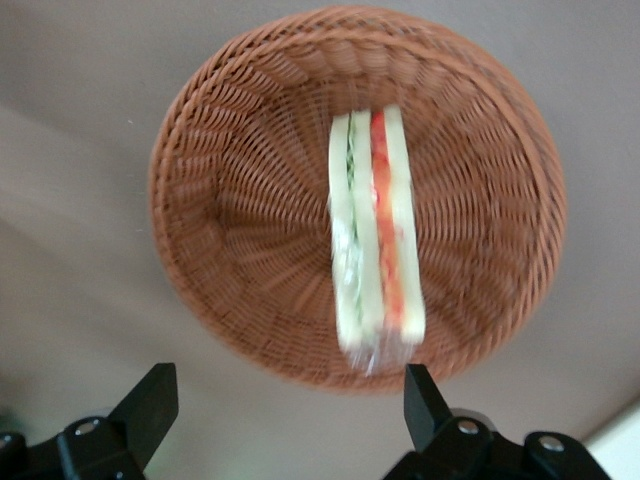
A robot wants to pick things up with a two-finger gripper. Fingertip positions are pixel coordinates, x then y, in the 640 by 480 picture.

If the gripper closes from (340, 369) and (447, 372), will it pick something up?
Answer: No

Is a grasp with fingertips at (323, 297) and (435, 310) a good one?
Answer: Yes

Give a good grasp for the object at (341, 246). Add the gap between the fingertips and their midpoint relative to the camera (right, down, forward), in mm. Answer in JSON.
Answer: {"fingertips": [[328, 301], [434, 304]], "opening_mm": 65, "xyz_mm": [36, 36, 241]}

